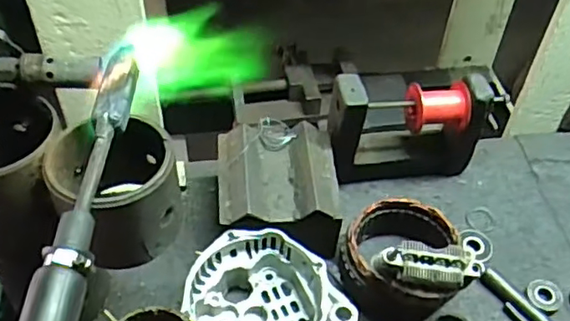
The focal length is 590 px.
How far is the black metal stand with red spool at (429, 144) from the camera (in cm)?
65.0
